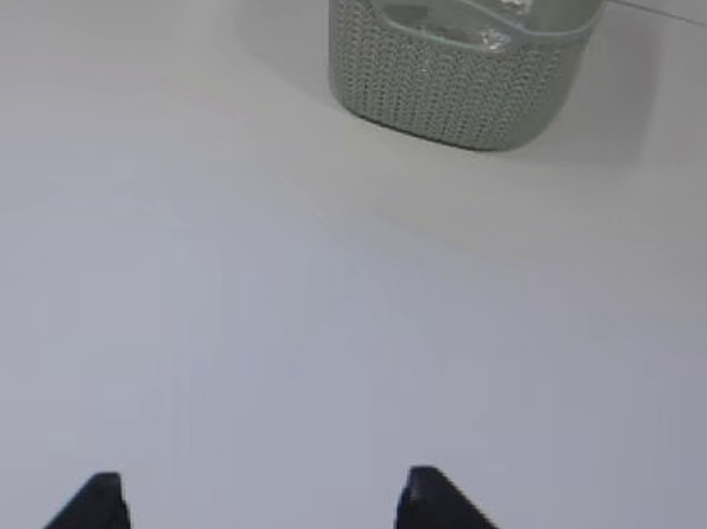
**Side of the basket at pixel (468,50) with respect to the end effector: left or right? Answer in JSON.**
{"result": "right"}

**In the wrist cam view, is the basket at pixel (468,50) up or down from where the gripper points, and by how much? Use centimetres. Answer in JSON. Positive means up.**
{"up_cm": 1.9}

**Tell me the along-axis distance from the gripper's tips to the basket at pixel (468,50). Use centimetres. Answer in JSON.**
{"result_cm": 36.3}

